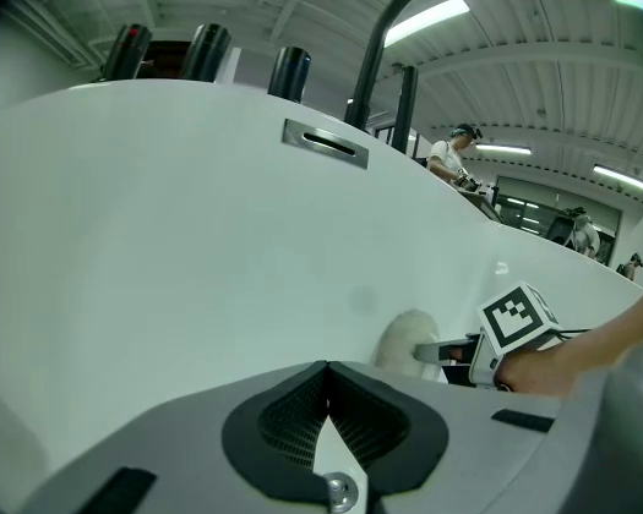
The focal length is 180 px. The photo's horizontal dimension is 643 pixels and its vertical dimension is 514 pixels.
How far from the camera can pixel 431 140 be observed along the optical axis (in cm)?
362.9

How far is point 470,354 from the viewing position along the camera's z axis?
0.157m

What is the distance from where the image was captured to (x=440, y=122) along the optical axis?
3.062 m

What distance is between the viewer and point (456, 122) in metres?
2.811

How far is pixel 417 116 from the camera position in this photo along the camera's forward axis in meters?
3.100

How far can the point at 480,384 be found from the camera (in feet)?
0.419

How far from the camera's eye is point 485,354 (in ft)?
0.442

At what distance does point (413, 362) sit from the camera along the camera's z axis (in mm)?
228
